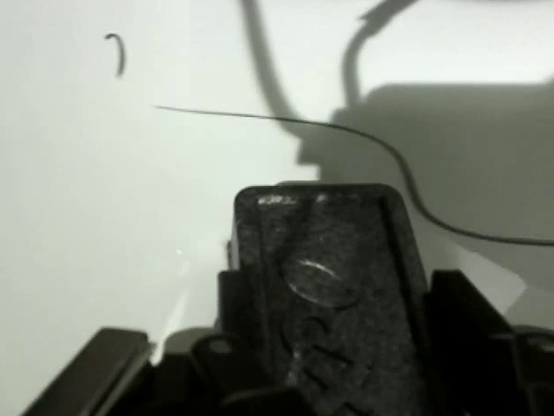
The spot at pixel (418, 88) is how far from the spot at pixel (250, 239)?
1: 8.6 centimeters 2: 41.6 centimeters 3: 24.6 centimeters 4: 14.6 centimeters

4: 14.6 centimeters

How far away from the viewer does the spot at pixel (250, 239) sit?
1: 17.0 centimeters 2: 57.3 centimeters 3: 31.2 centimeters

1: 17.0 centimeters

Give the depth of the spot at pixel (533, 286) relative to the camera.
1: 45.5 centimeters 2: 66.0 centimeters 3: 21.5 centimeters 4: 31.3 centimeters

3: 21.5 centimeters

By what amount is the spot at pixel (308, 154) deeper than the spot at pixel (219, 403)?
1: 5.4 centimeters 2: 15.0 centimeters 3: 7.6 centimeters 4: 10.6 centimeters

2: 15.0 centimeters

